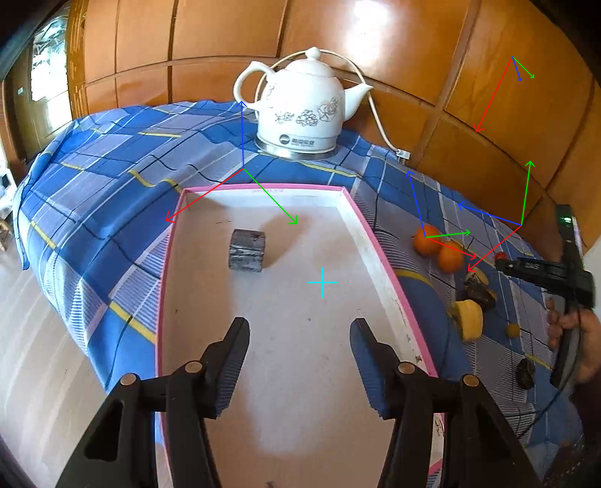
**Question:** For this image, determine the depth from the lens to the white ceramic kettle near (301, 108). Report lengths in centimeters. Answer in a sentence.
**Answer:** That's 29.3 cm.

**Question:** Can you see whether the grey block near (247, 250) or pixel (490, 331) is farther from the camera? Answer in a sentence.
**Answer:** Pixel (490, 331) is the more distant one.

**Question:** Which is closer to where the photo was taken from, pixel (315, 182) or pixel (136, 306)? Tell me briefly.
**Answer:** Pixel (136, 306), I think.

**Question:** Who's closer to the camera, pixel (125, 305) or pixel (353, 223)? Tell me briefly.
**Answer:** Going with pixel (125, 305).

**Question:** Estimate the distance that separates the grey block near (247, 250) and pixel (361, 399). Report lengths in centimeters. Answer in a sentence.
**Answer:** The distance is about 14.6 cm.

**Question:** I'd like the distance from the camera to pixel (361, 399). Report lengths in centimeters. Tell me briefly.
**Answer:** Somewhere near 14.8 cm.

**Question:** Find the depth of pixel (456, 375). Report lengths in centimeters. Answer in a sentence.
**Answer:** Its depth is about 14.8 cm.

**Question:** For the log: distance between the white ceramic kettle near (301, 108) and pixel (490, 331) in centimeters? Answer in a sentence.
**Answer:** It's about 41.5 cm.

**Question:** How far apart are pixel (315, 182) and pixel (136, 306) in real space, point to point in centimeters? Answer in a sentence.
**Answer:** It comes to 27.1 cm.

